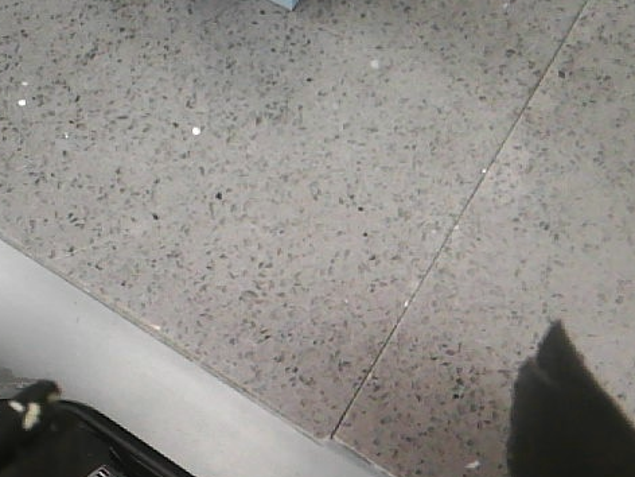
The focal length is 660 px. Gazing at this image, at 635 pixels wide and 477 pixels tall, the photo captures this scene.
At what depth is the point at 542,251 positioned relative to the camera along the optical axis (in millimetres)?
260

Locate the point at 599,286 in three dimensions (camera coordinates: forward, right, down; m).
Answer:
(0.257, 0.105, 0.018)

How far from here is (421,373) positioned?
0.24 metres

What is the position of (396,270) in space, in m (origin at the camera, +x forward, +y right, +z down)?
(0.255, 0.030, 0.012)

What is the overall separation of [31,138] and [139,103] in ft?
0.15

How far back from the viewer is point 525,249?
0.852ft

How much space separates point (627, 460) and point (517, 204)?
0.637 ft

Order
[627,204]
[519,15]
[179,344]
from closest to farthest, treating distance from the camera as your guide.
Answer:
[179,344] < [627,204] < [519,15]

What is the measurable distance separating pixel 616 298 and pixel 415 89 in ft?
0.37

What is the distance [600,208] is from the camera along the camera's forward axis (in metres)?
0.27

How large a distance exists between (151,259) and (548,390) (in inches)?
7.30

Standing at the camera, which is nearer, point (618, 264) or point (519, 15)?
point (618, 264)

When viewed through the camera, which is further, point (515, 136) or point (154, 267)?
point (515, 136)

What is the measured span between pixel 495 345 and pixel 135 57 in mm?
185

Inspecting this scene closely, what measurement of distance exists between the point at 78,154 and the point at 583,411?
226 millimetres

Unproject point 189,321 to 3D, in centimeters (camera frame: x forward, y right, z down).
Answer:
(24.7, -4.8, 3.1)

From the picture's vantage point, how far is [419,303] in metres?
0.25

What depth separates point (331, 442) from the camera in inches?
9.37

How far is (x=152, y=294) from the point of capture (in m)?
0.25

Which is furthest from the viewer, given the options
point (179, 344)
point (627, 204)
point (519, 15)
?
point (519, 15)

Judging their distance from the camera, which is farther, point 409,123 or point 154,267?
point 409,123

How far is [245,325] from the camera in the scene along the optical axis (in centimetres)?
24.7

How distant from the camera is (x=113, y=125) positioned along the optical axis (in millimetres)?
267
